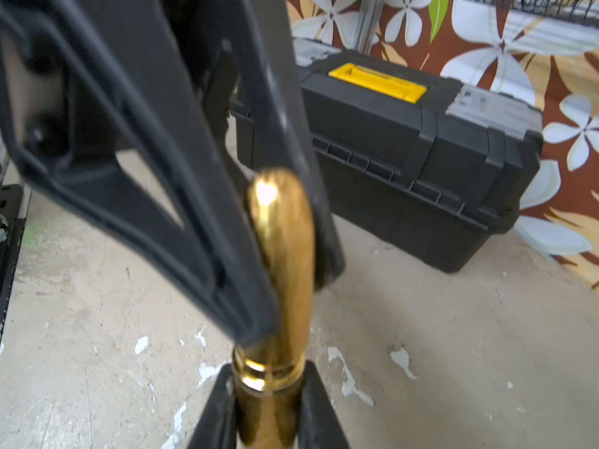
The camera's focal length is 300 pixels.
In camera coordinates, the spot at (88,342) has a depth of 286 mm.
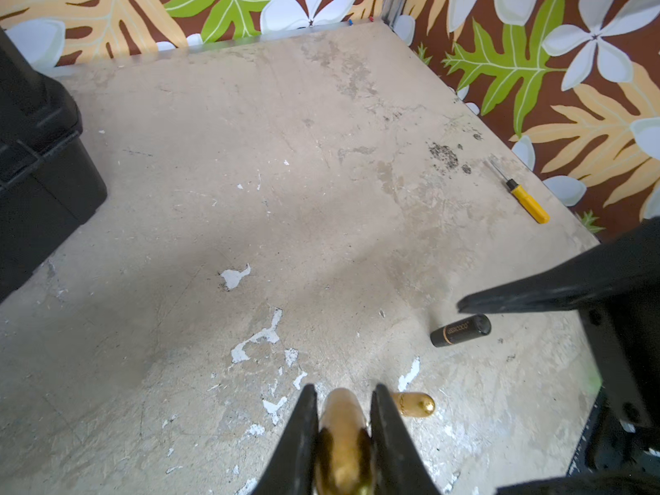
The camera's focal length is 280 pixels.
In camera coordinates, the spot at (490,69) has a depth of 556 mm.
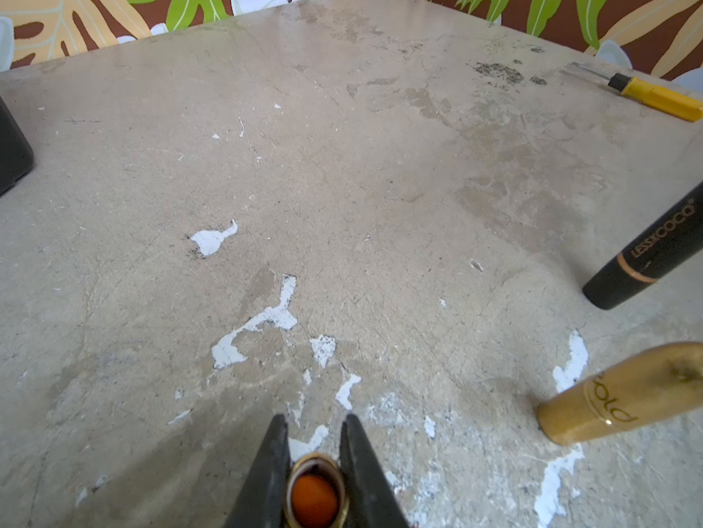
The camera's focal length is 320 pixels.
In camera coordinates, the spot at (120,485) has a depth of 120 mm.
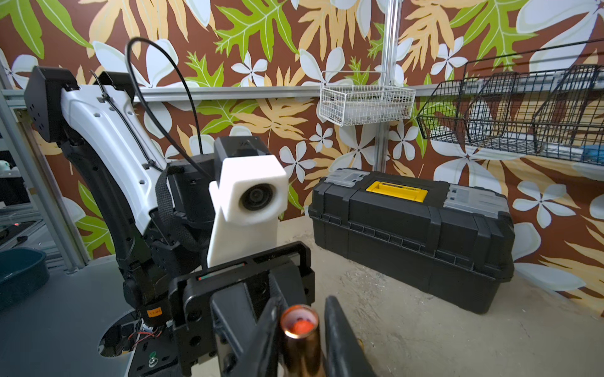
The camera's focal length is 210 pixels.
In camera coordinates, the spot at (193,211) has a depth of 193 mm.
